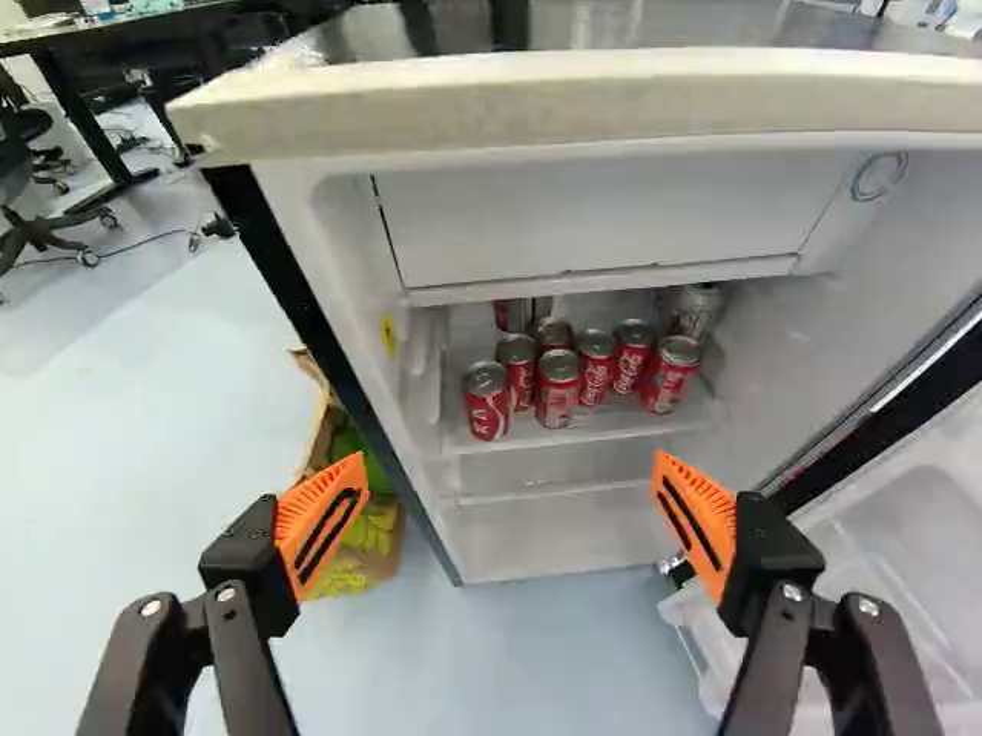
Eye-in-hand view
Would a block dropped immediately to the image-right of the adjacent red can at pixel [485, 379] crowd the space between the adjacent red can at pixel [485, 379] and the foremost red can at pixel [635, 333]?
Yes.
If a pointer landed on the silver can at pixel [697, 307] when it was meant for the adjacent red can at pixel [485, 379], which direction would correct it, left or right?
Left.
